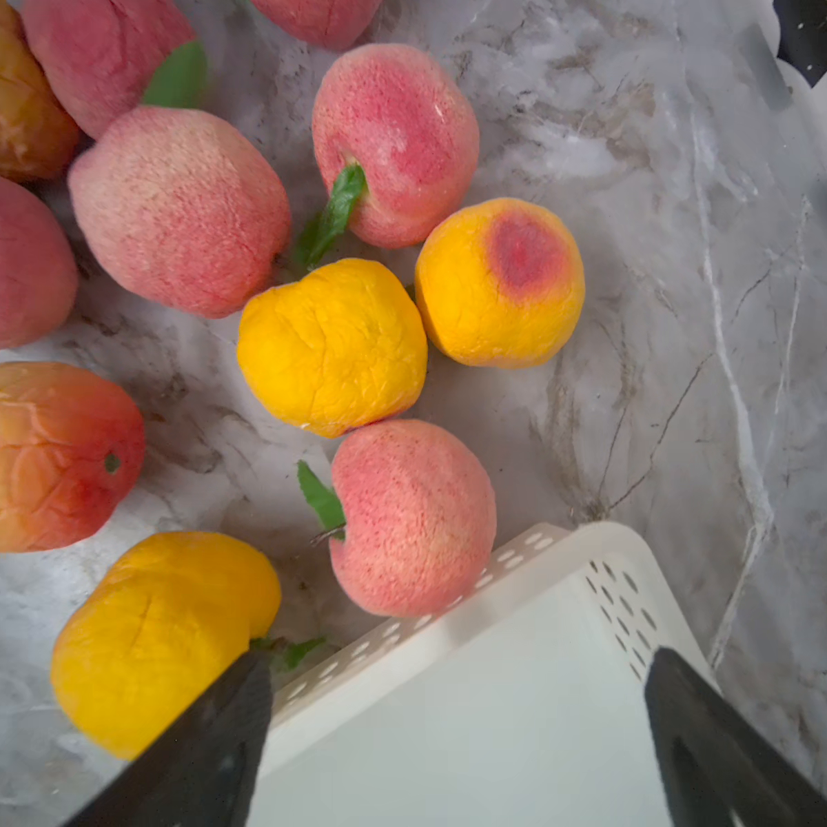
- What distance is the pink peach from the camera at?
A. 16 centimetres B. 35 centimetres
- A. 16 centimetres
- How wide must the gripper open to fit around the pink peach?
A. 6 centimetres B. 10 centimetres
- A. 6 centimetres
